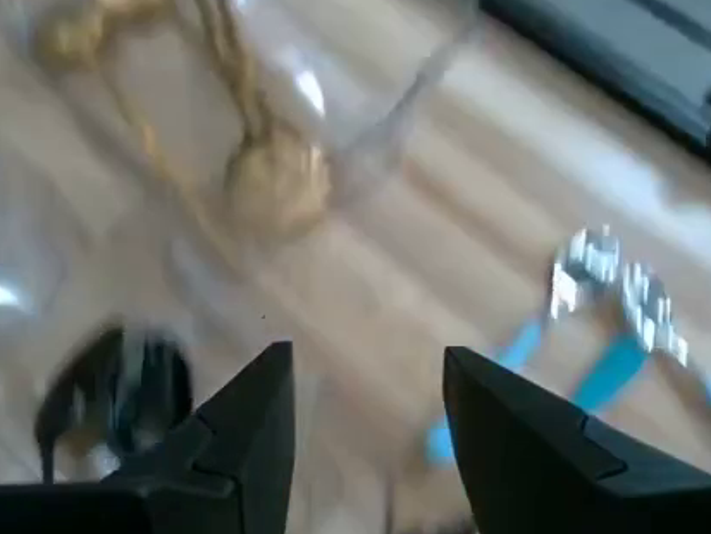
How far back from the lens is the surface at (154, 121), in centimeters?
About 32.6 cm

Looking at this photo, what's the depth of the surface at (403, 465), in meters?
About 0.269 m

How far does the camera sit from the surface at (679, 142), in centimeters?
About 35.5 cm

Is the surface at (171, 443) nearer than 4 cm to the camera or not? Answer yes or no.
No

